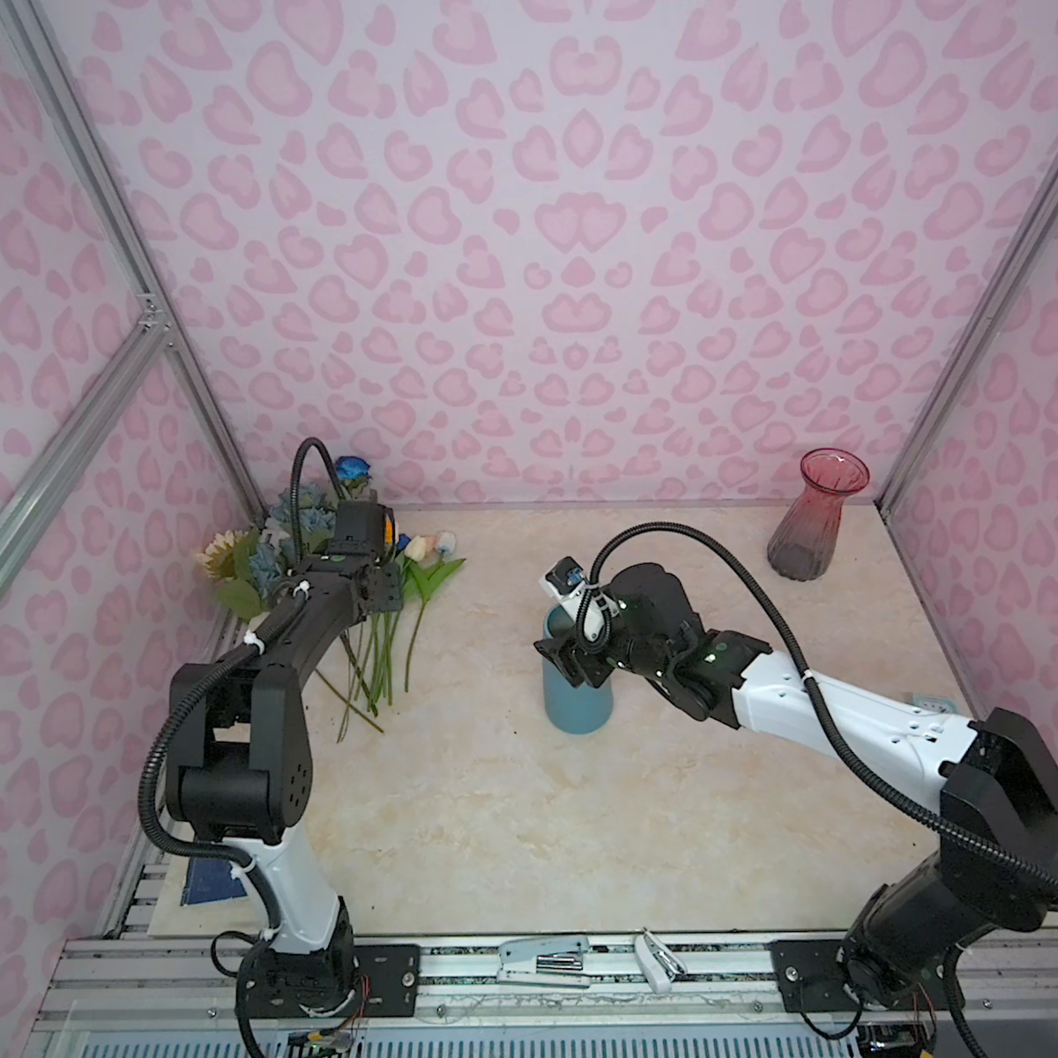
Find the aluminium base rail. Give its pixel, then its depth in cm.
(674, 996), 73.8 cm
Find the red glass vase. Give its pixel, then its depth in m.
(801, 543), 1.062 m
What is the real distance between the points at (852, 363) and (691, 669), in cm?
69.4
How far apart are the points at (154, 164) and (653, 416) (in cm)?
77.6
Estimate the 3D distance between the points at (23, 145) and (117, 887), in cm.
88.7
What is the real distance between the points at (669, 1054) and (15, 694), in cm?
80.6
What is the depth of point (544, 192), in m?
0.856
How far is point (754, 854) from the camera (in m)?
0.842
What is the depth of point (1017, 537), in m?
0.963
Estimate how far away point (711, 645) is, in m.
0.634
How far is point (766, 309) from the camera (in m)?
0.980
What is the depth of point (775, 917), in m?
0.796
